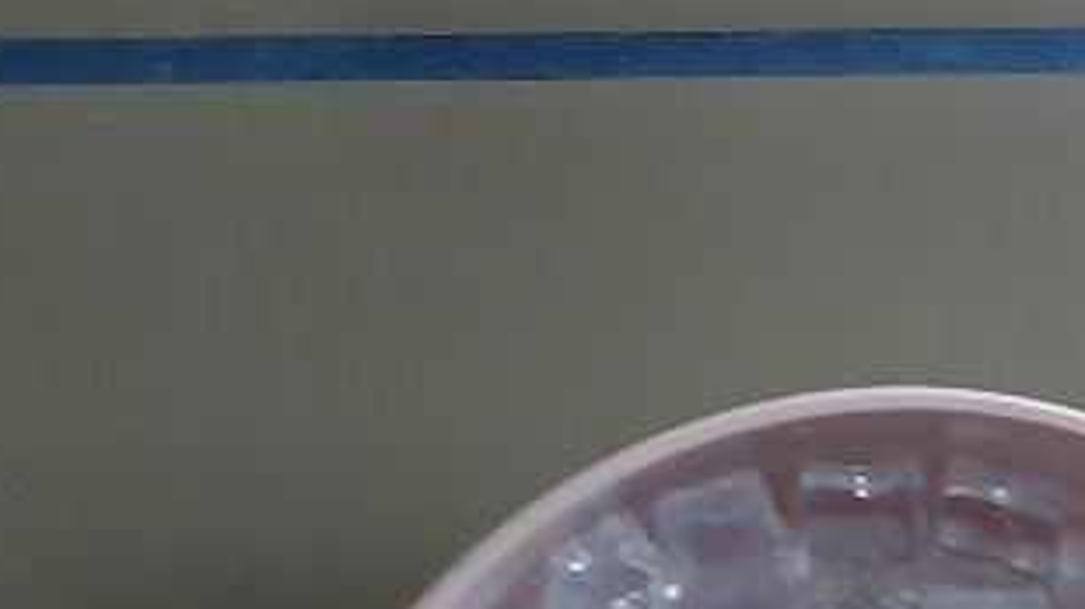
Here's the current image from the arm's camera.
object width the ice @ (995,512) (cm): 2.2
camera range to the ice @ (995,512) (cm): 29.5
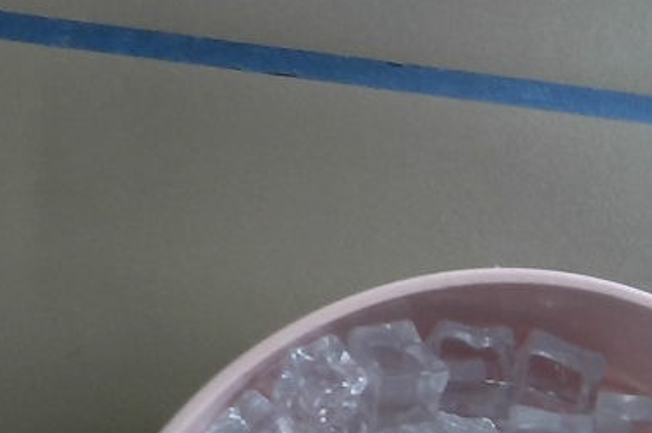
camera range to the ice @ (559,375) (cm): 23.3
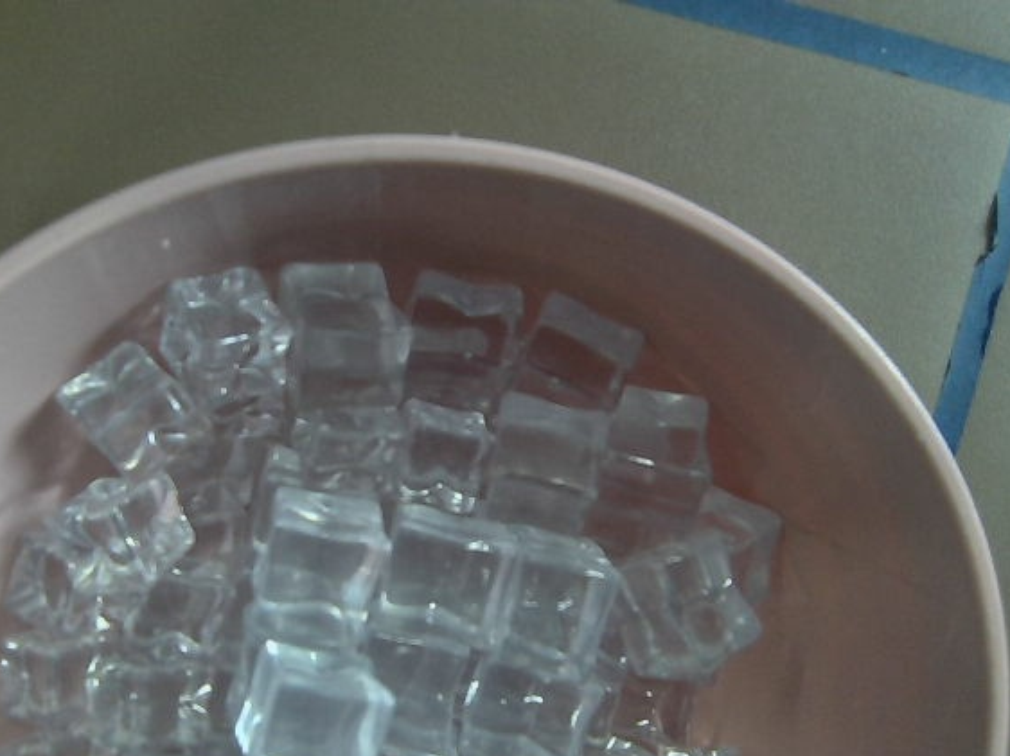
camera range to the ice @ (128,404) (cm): 16.1
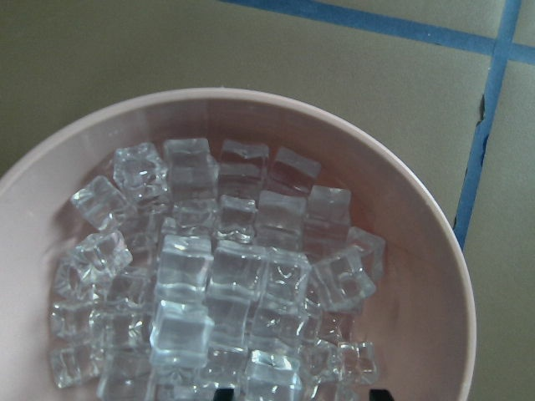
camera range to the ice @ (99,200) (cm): 17.7
